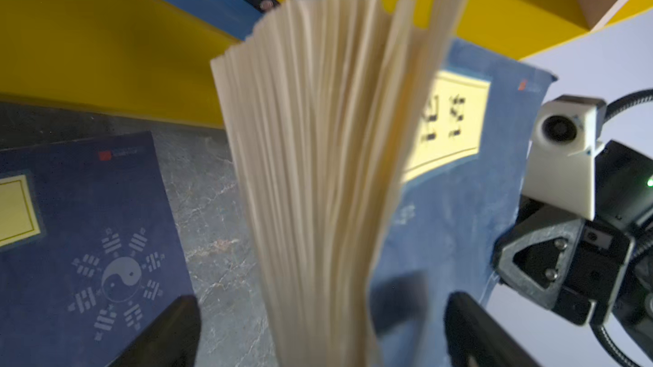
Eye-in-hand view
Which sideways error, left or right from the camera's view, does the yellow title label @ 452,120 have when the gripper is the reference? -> right
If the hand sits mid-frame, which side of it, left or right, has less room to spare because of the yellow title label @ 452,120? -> right
